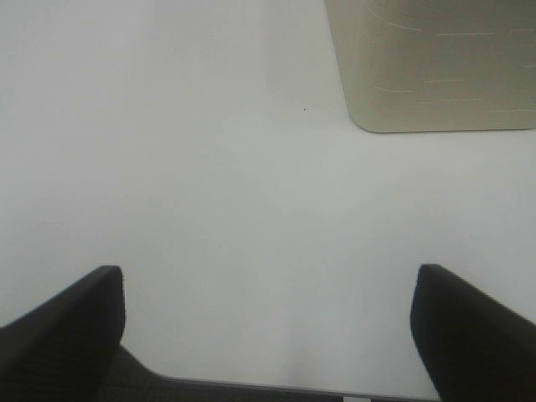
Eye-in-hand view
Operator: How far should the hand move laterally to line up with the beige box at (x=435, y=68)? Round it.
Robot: right 0.14m
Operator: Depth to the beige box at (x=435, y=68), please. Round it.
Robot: 0.35m
